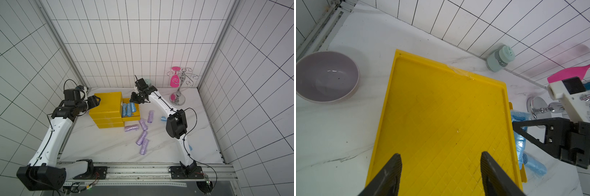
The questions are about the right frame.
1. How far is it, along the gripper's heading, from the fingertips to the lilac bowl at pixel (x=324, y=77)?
~21.4 centimeters
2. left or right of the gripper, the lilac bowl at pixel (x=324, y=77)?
Left
